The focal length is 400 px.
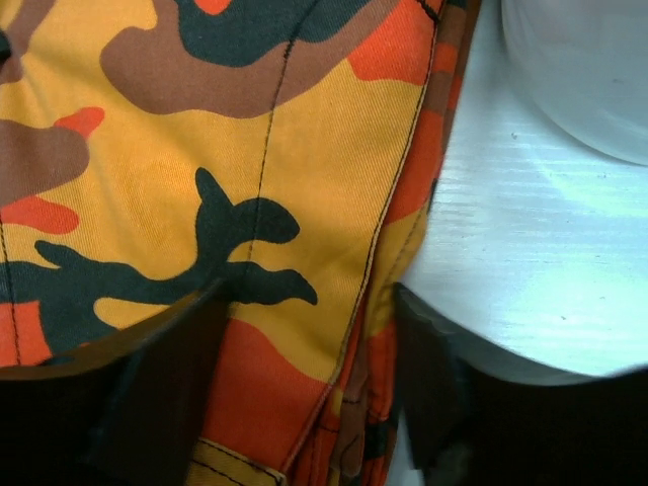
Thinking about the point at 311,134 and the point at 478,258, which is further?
the point at 478,258

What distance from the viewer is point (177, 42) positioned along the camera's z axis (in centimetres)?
13.5

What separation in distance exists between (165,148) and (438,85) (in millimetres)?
95

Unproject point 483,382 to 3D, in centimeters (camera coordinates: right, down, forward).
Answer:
(2.6, 2.2, 6.5)

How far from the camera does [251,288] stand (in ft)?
0.427

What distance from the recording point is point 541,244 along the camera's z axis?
0.138 m

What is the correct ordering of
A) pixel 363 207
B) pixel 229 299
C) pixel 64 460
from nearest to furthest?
1. pixel 64 460
2. pixel 363 207
3. pixel 229 299

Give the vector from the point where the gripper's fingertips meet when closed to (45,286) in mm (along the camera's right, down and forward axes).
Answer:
(-100, -2, 0)

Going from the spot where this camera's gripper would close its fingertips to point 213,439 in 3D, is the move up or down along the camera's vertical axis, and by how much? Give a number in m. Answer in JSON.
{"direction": "down", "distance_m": 0.048}

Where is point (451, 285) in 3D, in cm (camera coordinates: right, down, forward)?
(4.6, 1.3, 14.5)

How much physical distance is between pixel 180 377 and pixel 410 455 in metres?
0.070

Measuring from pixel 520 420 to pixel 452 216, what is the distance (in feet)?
0.331

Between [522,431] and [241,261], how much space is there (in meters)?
0.096

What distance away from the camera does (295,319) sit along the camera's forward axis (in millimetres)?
127

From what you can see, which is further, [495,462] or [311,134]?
[311,134]

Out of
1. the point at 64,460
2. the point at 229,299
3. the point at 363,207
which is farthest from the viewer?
the point at 229,299

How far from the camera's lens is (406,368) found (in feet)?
0.401

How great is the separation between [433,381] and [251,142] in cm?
8.9

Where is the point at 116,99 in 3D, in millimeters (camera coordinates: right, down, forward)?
(-75, -54, 143)

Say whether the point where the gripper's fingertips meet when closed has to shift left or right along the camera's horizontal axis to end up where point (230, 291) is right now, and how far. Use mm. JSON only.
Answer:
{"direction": "left", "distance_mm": 25}

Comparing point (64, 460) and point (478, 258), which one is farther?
point (478, 258)

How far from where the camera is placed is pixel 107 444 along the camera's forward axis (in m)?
0.069

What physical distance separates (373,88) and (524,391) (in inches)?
3.63

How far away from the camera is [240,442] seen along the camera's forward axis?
0.435ft

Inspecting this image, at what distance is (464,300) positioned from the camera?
0.143 m

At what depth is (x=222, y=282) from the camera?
139 millimetres

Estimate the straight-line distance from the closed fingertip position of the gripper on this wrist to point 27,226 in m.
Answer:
0.110
